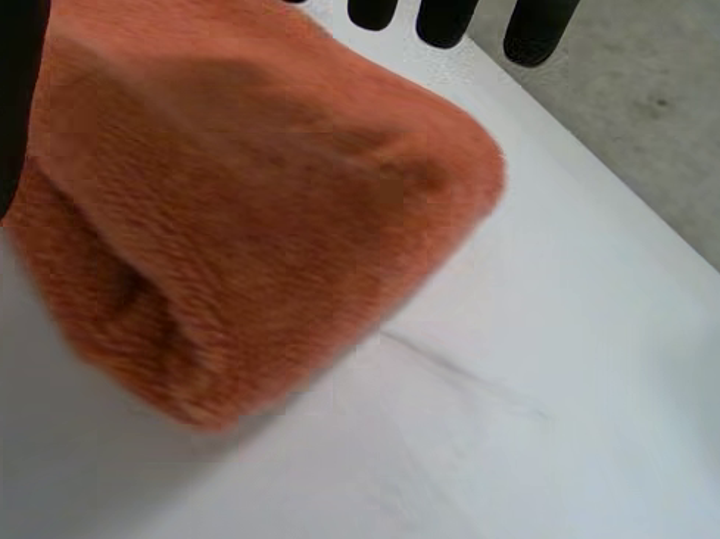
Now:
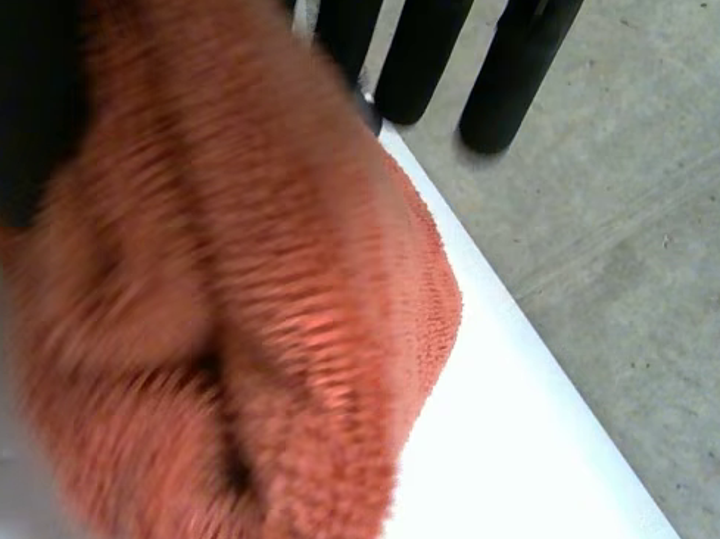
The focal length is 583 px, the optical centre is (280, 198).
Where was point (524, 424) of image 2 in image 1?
[441, 93]
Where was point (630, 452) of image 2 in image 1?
[573, 125]
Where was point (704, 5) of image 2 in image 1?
out of view
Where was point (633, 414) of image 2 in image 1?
[572, 93]
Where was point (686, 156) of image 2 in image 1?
out of view
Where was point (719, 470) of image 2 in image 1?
[642, 114]
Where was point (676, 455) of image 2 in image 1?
[609, 114]
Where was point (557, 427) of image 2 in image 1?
[483, 101]
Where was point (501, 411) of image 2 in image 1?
[414, 82]
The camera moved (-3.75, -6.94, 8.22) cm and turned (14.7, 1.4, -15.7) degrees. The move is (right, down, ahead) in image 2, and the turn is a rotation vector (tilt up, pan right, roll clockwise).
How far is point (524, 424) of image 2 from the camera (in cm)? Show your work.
Same point in image 1: (441, 93)
Lens distortion: small
With the camera's turn undone = (441, 93) rotated by (-14.7, -1.4, 15.7) degrees = (427, 287)
Shift in y = 287 - 424 = -137 px
Pixels from centre = 287 - 198 = 89 px
Depth = (focal length * move down - pixels from centre * move ahead) / shift = (583 * (-6.94) - 89 * 8.22) / (-137) = (-4046.02 - 731.58) / (-137) = -4777.6 / (-137) = 34.9 cm
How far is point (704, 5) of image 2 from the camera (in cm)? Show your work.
Same point in image 1: out of view, so can't triangulate
Estimated depth: about 56.6 cm
